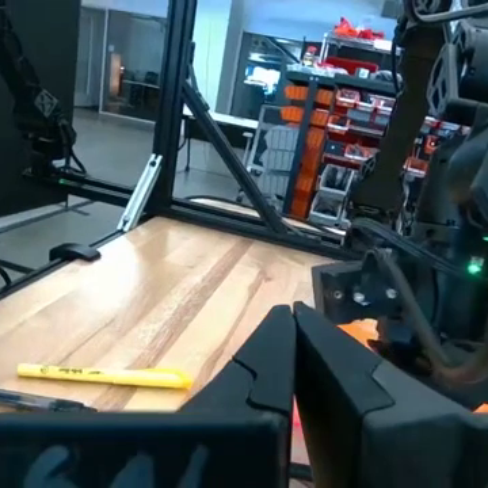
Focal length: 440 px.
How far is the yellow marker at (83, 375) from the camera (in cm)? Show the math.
Physical size: about 13.6 cm
Endpoints: (18, 373), (191, 379)
Size in the image = sqrt((191 - 18)^2 + (379 - 373)^2) = 173 px
Depth = focal length * physical size / size in the image = 440 * 13.6 / 173 = 34.6 cm
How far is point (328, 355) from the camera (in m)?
0.076
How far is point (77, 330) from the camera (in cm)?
41.6
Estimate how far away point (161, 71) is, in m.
0.711
